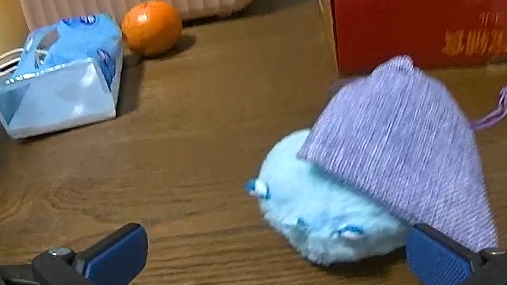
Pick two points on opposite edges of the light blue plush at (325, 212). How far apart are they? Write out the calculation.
Physical size ≈ 6.3 cm
Edge pixels: (267, 156), (371, 256)
Size in pixels = √((371 - 267)² + (256 - 156)²) = 144 px
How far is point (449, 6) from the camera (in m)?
0.281
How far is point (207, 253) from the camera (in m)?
0.192
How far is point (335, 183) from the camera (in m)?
0.159
